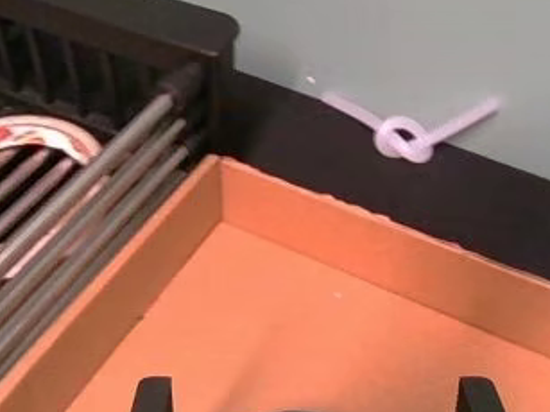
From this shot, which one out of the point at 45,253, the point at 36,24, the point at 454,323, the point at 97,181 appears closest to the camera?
the point at 45,253

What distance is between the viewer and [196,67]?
0.289 meters

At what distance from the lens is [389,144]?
1.206ft

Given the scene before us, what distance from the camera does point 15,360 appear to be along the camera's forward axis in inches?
9.56

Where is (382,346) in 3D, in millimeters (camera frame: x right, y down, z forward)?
(44, 58, 291)

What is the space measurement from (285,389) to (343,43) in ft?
0.629

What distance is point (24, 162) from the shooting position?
0.357m

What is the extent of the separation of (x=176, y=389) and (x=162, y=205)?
74mm

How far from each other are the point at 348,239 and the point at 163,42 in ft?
0.375

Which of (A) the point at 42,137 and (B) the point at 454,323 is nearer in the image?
(B) the point at 454,323

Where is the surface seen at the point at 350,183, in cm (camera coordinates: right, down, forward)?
(3.9, -1.2, 36.1)

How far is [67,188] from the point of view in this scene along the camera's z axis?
0.245 m

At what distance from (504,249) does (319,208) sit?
95mm

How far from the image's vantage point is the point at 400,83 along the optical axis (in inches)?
14.72

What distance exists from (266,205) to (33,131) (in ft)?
0.409

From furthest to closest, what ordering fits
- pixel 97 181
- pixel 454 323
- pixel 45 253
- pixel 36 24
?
pixel 36 24 → pixel 454 323 → pixel 97 181 → pixel 45 253

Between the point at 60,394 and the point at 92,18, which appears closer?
the point at 60,394

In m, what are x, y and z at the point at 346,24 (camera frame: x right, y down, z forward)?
(0.038, -0.096, 0.368)

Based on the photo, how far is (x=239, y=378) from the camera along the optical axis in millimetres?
280

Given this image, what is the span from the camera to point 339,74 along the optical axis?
1.288ft

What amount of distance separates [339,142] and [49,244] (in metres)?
0.184

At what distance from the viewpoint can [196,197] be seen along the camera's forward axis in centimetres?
30.5

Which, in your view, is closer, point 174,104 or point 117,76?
point 174,104
